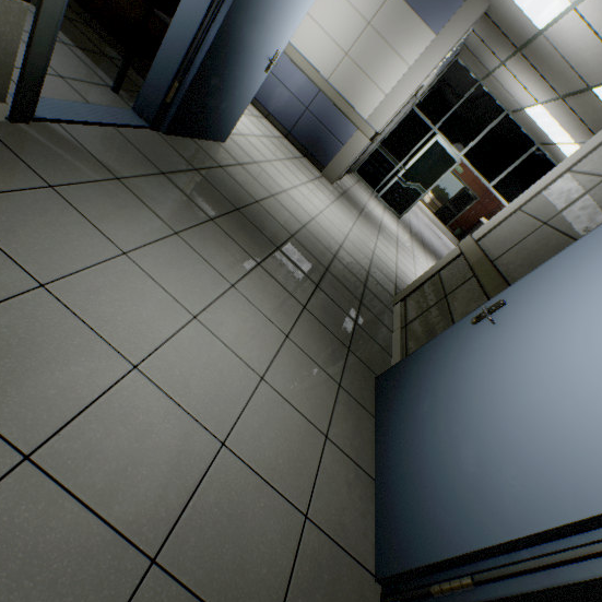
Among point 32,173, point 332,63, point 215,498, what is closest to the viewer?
point 215,498

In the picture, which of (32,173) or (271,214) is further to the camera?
(271,214)

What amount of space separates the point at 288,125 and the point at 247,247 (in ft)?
15.6

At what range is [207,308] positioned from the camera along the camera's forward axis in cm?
199

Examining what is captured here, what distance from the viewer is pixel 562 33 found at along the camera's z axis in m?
4.58

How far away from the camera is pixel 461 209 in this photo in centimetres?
2172

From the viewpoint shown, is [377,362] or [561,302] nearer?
[561,302]

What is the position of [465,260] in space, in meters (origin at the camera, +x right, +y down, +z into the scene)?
(1.66, -0.40, 3.67)

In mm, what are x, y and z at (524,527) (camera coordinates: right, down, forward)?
(778, 793, 1233)

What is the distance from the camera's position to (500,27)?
18.8 ft

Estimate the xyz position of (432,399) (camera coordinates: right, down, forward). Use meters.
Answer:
(0.76, 0.58, 2.08)

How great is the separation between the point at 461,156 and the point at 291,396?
360 inches

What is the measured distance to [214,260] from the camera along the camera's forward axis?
93.4 inches

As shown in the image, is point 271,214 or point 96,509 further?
point 271,214

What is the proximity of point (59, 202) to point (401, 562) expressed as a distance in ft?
7.70

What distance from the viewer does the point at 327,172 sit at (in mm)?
6769

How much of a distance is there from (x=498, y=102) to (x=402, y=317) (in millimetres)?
7385

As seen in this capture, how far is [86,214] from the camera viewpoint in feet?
5.99

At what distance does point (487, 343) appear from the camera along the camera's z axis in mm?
2057

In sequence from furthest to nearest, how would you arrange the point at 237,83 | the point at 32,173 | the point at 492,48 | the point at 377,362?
the point at 492,48, the point at 237,83, the point at 377,362, the point at 32,173

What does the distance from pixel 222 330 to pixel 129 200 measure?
1.03 meters

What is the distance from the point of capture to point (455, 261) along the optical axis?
159 inches

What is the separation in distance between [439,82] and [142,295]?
31.2 feet
